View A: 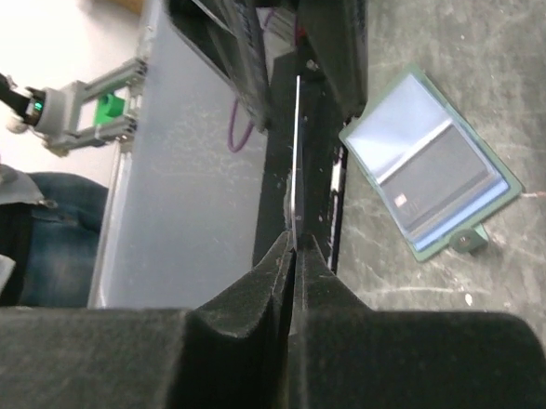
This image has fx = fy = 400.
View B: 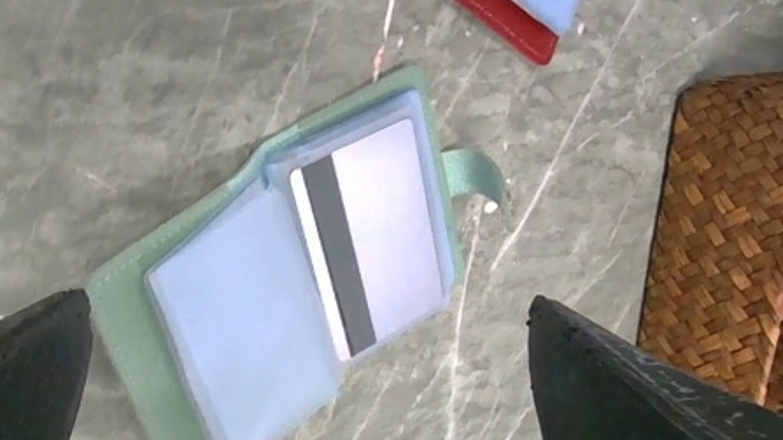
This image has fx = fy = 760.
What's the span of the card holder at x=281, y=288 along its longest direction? Roughly 16.4 centimeters.
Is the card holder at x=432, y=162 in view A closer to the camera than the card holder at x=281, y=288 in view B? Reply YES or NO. NO.
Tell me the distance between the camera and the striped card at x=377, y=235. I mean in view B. Roughly 29.2 centimeters.
